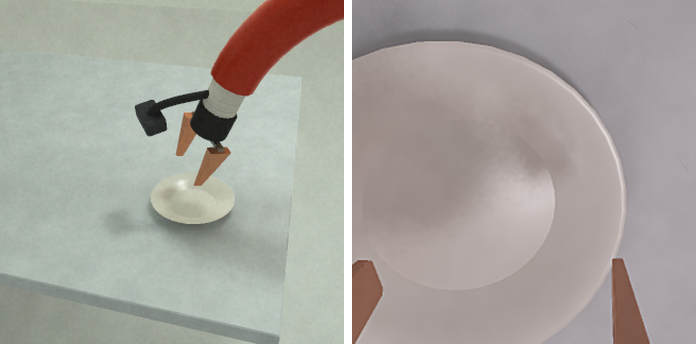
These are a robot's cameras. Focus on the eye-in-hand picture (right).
The plate located at (439, 202) closer than 20 inches to the lens? (yes/no) -> Yes.
The spot at (590, 60) closer than 9 inches to the lens? (yes/no) -> Yes.
The spot at (538, 150) closer than 14 inches to the lens? (yes/no) -> Yes.
